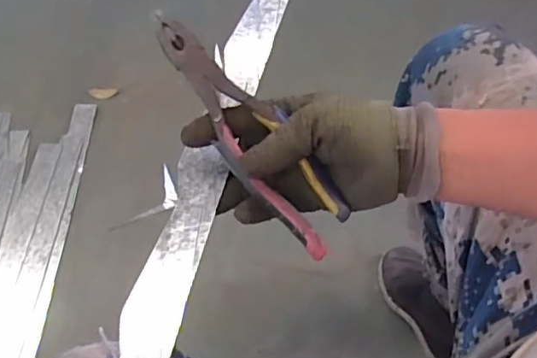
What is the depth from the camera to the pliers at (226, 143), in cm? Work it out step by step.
Edge pixels: (156, 19), (326, 247)
Actual size across the view ≈ 21.6 cm
Apparent size = √((326 − 156)² + (247 − 19)²) = 284 px
Focal length ≈ 570 px
Depth = focal length × actual size ÷ apparent size = 570 × 21.6 ÷ 284 = 43.4 cm
